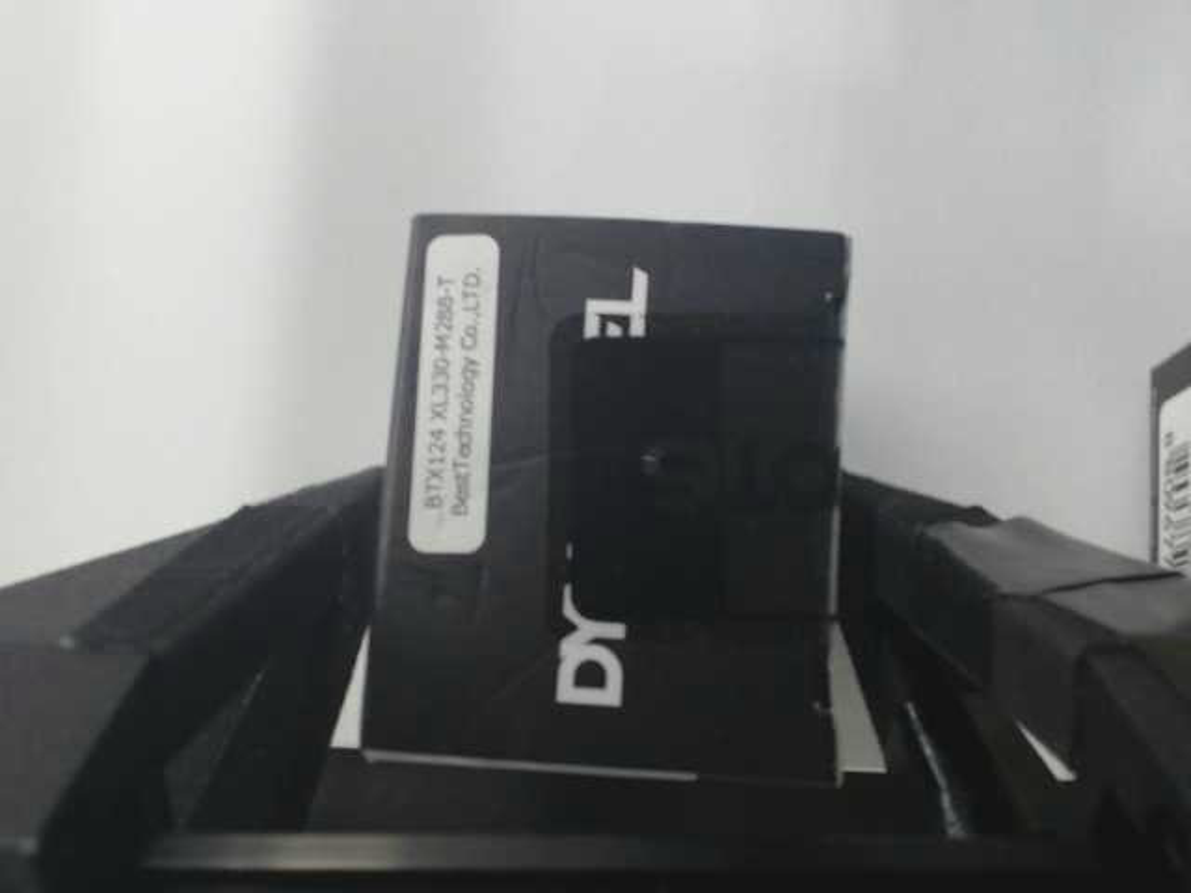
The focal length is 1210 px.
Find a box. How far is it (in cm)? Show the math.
Pixel: (605, 599)
Endpoints: (598, 772), (628, 223)
Size in pixels = √((628 − 598)² + (772 − 223)²) = 550 px
True size ≈ 5.7 cm
Distance = focal length × true size / size in pixels = 1210 × 5.7 / 550 = 12.5 cm
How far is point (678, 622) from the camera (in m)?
0.121
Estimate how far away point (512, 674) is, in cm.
12.0
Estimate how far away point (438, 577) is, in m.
0.123
